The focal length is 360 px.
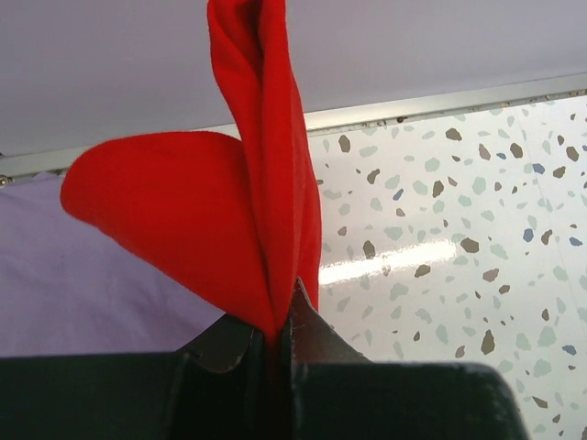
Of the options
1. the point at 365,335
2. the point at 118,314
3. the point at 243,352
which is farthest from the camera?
the point at 365,335

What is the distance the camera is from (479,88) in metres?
0.421

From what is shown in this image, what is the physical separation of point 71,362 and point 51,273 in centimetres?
35.4

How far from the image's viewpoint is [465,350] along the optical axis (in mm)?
366

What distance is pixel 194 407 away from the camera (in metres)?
0.039

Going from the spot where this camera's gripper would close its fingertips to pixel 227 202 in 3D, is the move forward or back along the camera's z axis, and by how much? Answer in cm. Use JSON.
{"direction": "back", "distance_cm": 3.8}

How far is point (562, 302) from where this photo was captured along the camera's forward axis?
385 mm

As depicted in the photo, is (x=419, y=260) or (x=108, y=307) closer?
(x=108, y=307)

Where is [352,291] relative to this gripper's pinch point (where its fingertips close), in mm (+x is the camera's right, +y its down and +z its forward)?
(63, 45, 218)

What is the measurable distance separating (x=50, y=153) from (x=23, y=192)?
0.058 m

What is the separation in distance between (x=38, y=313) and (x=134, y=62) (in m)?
0.232

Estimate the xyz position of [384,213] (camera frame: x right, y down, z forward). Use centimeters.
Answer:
(9.1, -1.1, 38.4)

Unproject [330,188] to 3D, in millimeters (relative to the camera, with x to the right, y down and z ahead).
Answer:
(33, -37, 383)

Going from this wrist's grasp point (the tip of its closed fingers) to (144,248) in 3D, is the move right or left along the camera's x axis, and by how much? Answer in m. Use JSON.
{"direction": "left", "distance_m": 0.040}

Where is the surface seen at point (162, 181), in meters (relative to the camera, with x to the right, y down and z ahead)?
(-0.045, -0.014, 0.116)

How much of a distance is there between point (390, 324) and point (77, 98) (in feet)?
1.161

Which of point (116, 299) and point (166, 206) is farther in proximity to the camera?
point (116, 299)

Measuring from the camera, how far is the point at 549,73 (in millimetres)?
422

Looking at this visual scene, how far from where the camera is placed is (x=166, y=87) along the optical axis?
1.001ft

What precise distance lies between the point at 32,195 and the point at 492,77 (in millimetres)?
496

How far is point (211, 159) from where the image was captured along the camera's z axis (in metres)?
0.119

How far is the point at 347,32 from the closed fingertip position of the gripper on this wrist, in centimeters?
22.0

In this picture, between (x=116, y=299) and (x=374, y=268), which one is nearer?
(x=116, y=299)

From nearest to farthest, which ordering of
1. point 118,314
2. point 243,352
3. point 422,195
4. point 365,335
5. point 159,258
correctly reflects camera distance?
point 243,352, point 159,258, point 118,314, point 365,335, point 422,195

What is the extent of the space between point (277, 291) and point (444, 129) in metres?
0.374

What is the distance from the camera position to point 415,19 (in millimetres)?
274

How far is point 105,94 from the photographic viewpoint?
29.9 cm
